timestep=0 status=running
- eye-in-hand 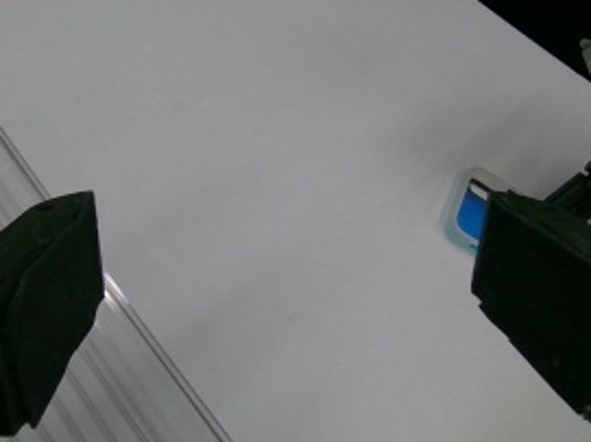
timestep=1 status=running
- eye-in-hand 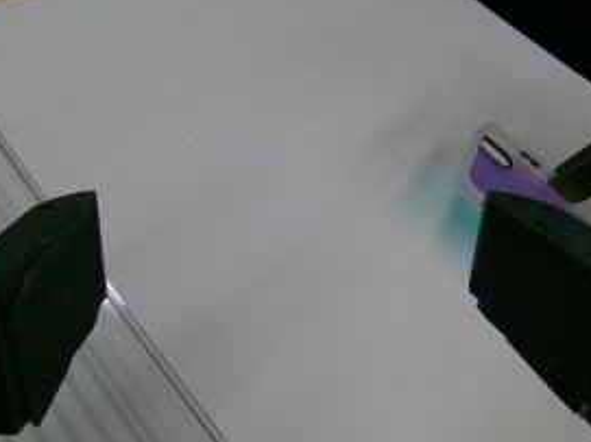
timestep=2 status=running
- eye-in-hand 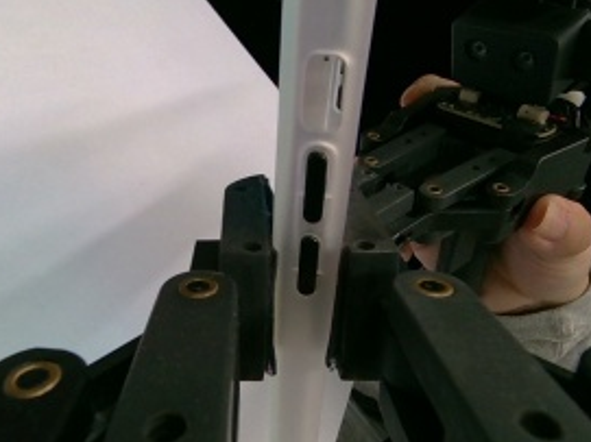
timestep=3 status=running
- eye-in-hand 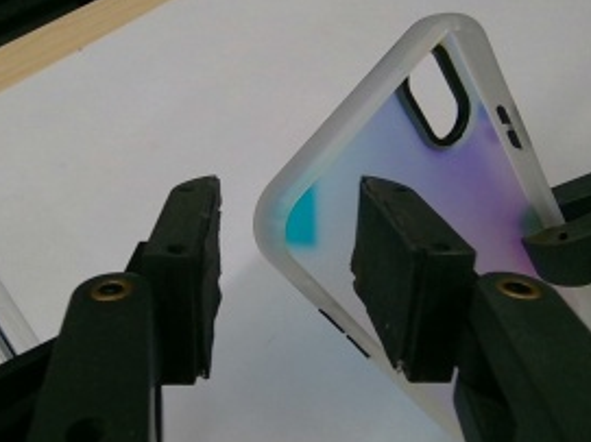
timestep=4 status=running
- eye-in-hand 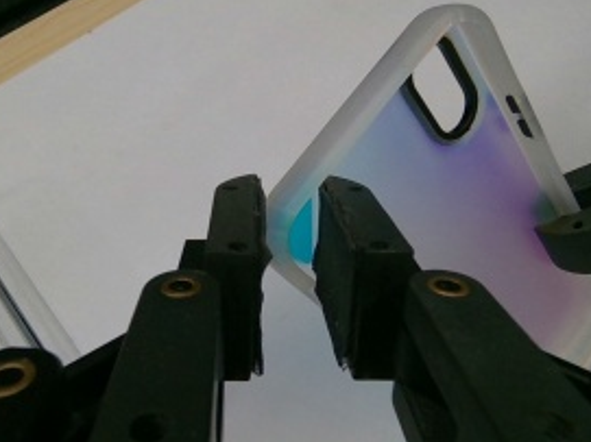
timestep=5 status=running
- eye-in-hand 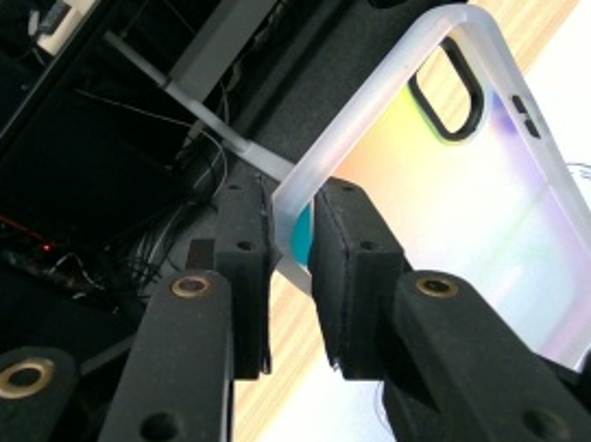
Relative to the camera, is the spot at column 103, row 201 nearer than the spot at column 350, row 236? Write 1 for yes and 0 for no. 0
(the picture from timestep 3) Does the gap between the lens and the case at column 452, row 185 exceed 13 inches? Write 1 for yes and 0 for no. 0
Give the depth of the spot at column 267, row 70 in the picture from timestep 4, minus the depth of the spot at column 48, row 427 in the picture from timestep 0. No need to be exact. 6 inches
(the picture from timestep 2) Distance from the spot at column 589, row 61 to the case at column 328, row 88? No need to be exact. ~6 inches
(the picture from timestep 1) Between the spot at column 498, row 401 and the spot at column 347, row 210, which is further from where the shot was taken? The spot at column 347, row 210
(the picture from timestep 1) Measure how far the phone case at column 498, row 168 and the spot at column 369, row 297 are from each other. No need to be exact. ~5 inches
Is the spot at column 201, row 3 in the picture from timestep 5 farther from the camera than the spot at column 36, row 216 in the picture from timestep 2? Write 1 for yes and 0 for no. 1
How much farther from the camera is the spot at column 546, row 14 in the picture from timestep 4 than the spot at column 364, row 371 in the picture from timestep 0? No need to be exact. 5 inches
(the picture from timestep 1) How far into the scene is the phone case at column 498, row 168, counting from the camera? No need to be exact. ~13 inches
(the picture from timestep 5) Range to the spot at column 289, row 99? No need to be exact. ~64 inches
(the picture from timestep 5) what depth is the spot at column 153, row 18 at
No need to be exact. ~54 inches
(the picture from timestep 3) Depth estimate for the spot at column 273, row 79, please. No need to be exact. ~14 inches
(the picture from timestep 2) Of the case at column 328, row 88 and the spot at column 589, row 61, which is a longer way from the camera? The spot at column 589, row 61
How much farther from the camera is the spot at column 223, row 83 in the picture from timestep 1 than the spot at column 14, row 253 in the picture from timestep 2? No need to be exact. 6 inches
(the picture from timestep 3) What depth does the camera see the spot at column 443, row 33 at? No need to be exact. ~4 inches
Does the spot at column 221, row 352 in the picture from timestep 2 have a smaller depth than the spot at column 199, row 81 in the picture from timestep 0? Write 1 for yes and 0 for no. 1
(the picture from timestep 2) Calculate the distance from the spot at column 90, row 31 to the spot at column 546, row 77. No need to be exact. ~11 inches
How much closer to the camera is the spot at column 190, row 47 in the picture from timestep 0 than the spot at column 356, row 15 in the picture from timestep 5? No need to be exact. 50 inches
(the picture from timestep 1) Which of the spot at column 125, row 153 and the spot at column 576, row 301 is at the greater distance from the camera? The spot at column 125, row 153
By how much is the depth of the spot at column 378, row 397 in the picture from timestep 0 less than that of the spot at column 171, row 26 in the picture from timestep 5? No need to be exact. 45 inches
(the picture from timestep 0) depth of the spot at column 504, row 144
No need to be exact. ~16 inches
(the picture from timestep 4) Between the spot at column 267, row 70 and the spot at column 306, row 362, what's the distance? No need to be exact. ~9 inches
